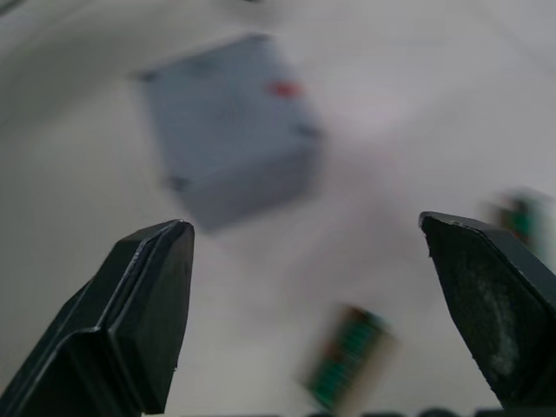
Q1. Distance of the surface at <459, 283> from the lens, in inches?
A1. 3.2

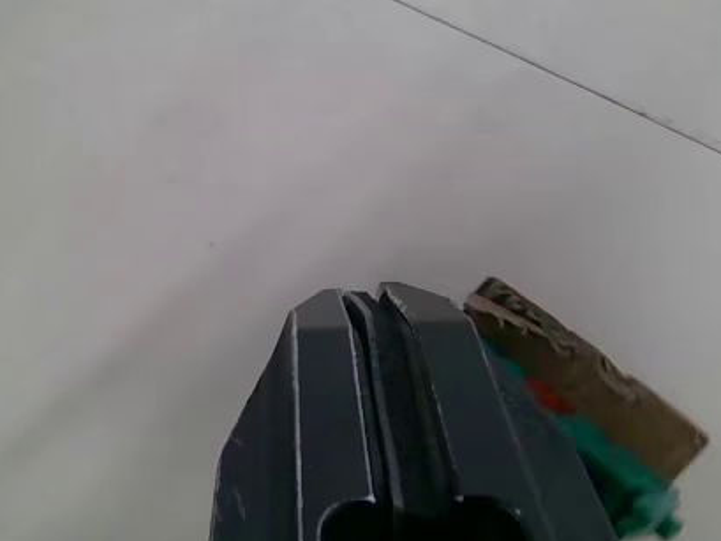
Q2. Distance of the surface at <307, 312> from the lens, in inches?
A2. 3.4

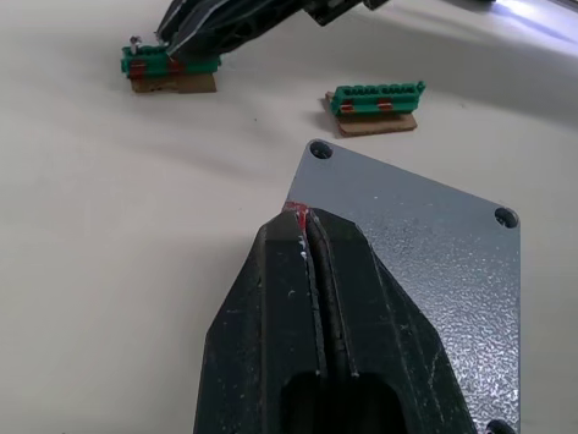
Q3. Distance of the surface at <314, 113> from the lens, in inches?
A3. 9.8

